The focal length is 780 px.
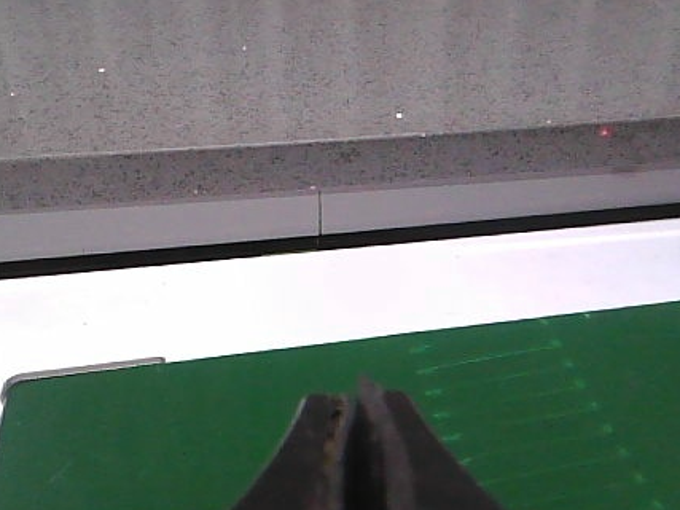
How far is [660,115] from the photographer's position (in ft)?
1.908

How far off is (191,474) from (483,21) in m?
0.558

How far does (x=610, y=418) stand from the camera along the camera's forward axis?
36.9cm

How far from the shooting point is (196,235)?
598mm

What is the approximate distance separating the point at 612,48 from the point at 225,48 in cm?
34.2

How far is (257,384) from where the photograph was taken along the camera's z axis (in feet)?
1.283

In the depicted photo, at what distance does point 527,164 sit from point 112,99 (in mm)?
323

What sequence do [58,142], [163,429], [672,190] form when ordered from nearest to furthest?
[163,429]
[58,142]
[672,190]

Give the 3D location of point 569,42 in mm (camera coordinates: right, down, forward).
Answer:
(207, -192, 708)

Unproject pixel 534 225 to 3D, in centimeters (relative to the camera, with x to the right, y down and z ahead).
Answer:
(15.9, -2.4, 63.7)

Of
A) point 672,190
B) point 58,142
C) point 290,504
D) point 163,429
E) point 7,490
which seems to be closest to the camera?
point 290,504

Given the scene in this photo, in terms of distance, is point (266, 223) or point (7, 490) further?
point (266, 223)

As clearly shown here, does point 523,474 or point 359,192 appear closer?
point 523,474

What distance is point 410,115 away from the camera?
58.7cm

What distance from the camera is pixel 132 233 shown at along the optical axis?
0.588m

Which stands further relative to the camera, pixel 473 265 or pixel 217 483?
pixel 473 265

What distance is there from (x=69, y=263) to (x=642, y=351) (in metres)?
0.411

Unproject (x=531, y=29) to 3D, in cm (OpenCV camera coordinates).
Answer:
(17.9, -21.1, 73.6)

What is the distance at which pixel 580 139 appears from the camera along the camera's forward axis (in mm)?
582

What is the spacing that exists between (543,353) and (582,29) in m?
0.436

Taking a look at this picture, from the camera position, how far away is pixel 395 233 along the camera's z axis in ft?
2.047

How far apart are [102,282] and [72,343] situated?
0.067 m

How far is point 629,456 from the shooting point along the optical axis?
1.147 ft
